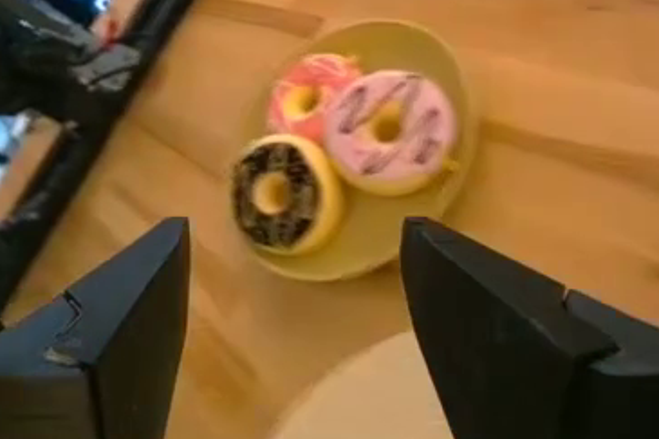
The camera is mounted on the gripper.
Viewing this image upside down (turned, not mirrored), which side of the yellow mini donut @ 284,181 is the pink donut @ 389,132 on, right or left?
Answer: Left
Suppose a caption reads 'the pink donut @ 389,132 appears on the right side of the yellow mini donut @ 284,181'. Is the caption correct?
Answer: Yes
